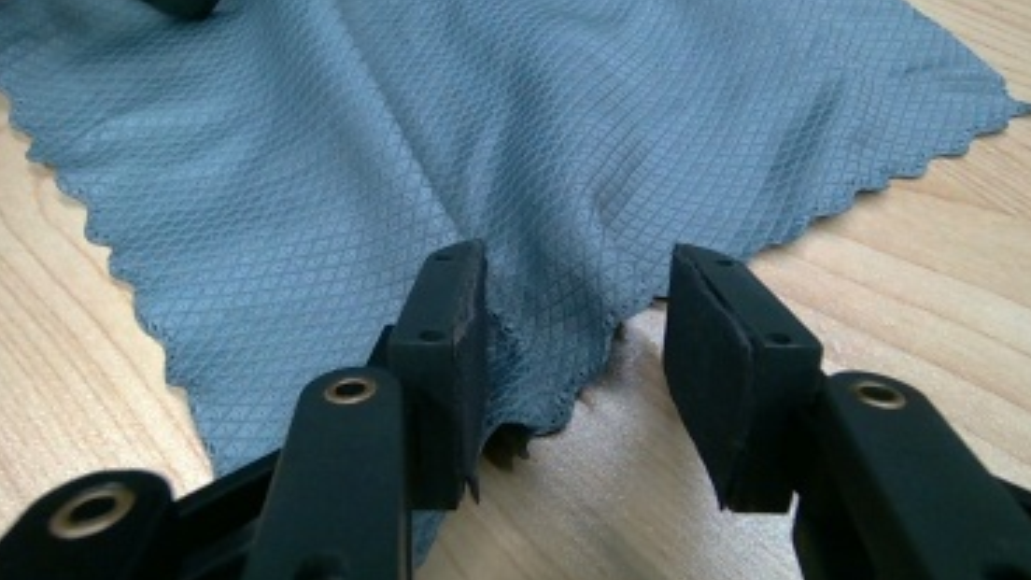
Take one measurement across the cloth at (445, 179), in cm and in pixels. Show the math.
Real span ≈ 21.2 cm
Edge pixels: (89, 225), (1028, 106)
Span in pixels = sqrt((1028 - 89)^2 + (225 - 106)^2) = 947 px
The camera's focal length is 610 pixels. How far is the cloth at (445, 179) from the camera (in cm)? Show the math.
Depth = focal length * real span / span in pixels = 610 * 21.2 / 947 = 13.7 cm
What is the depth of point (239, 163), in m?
0.126
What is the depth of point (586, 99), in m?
0.127
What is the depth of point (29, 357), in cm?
11.2
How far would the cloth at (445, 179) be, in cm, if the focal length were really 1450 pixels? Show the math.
Depth = focal length * real span / span in pixels = 1450 * 21.2 / 947 = 32.5 cm
